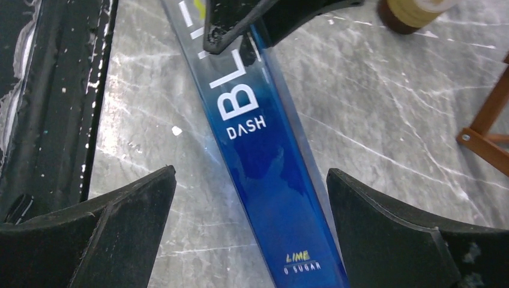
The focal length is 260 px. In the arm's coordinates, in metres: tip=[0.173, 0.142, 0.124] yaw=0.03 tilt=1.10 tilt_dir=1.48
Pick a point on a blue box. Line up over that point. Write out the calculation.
Blue box: pixel (270, 162)
Where the gripper would land: (237, 181)
Error right in the picture ≈ 0.021 m
Error up in the picture ≈ 0.012 m
Picture right, in the arm's axes = (cos(yaw), sin(yaw)) = (cos(0.03), sin(0.03)) = (1.000, 0.030)
Picture up, in the arm's axes = (-sin(yaw), cos(yaw)) = (-0.030, 1.000)
Move = error right · picture right + error up · picture up = 0.021 · (1.000, 0.030) + 0.012 · (-0.030, 1.000) = (0.021, 0.013) m
Target = tip + move = (0.173, 0.142) + (0.021, 0.013) = (0.194, 0.155) m
Length of the move = √(0.021² + 0.013²) = 0.025 m
Already lined up (within 0.02 m)? 0.025 ≥ 0.02, so no
